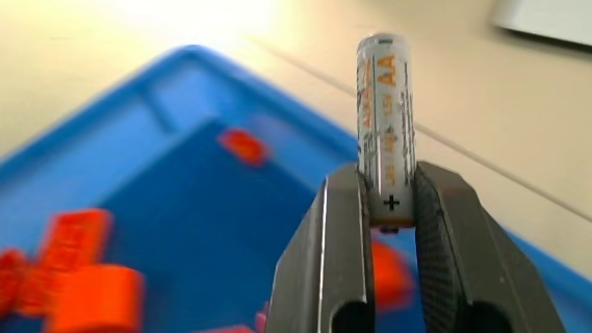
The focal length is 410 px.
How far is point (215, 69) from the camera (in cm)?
25.2
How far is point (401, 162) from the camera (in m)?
0.10
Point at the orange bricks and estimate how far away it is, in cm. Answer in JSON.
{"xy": [83, 289], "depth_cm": 19.5}
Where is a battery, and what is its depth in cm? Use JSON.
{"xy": [384, 124], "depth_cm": 10.0}
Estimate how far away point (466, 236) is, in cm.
6.7
